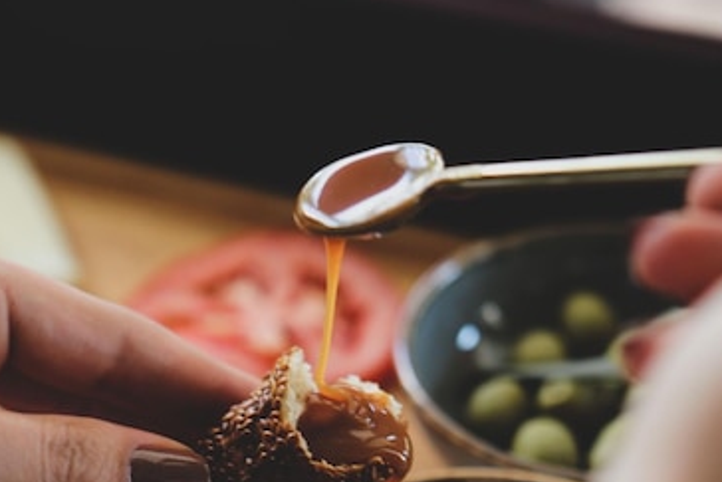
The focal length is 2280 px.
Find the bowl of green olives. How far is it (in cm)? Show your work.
Location: (526, 348)
Opposite edges: (441, 447), (629, 225)
Size in pixels = sqrt((629 - 441)**2 + (447 - 225)**2) = 291 px
Physical size ~ 8.7 cm
Depth = focal length * physical size / size in pixels = 2280 * 8.7 / 291 = 68.2 cm
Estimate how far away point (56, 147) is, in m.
0.82
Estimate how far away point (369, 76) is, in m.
0.76
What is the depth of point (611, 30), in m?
0.72
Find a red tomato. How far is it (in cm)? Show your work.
Location: (276, 304)
Opposite edges: (137, 288), (395, 320)
Size in pixels = sqrt((395 - 137)**2 + (320 - 288)**2) = 260 px
Physical size ~ 8.3 cm
Depth = focal length * physical size / size in pixels = 2280 * 8.3 / 260 = 72.8 cm
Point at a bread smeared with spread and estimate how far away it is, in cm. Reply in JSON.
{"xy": [288, 477], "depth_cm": 51.9}
